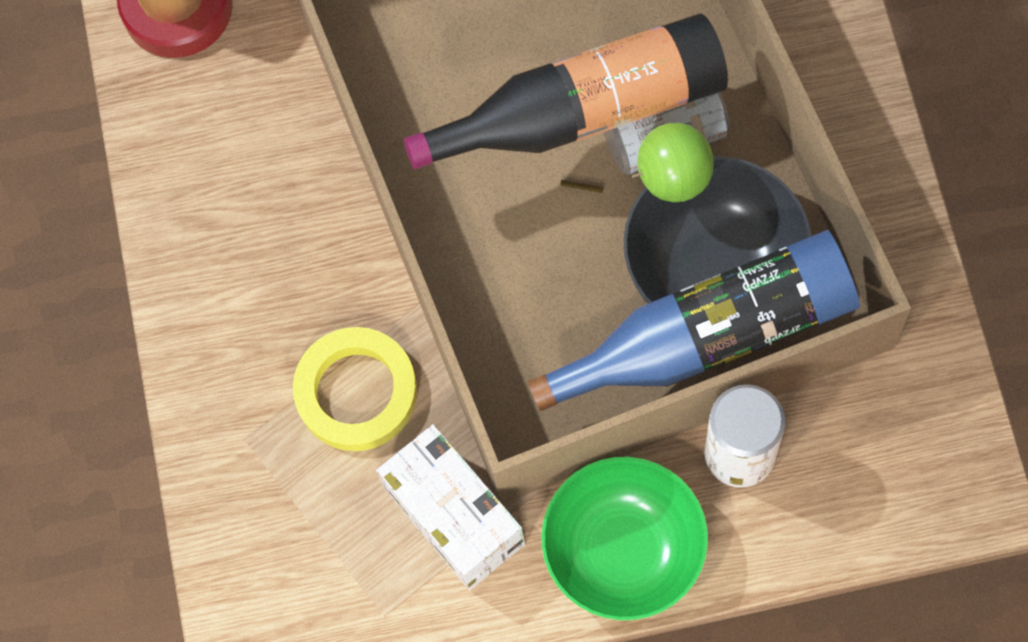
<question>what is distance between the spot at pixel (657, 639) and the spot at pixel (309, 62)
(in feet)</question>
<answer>about 3.4 ft</answer>
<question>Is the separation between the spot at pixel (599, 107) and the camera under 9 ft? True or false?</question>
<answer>true</answer>
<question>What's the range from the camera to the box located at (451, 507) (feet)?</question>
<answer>about 6.0 ft</answer>
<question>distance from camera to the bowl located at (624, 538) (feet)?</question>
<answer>about 6.2 ft</answer>
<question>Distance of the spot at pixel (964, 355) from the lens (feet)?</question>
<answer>about 6.4 ft</answer>
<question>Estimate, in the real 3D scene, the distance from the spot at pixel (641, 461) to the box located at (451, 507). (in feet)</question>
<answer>about 0.6 ft</answer>
